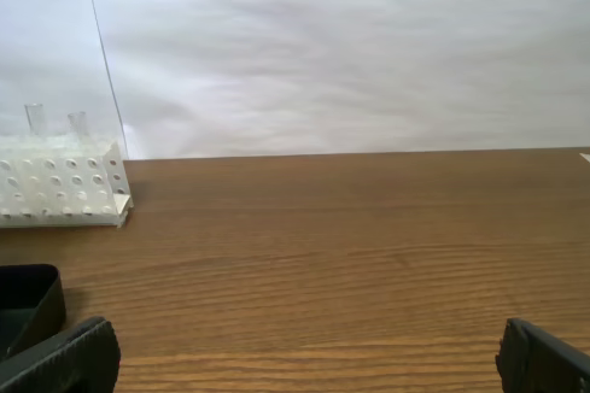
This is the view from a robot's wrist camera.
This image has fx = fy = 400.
Q1. What lateral correction lines the TCP up with the white perforated rack at pixel (38, 181)? No need to be exact.
A1. 310 mm left

Q2. Robot, how far forward along the gripper's pointing direction is the white perforated rack at pixel (38, 181) from your fingertips? No need to be exact.
A2. 286 mm

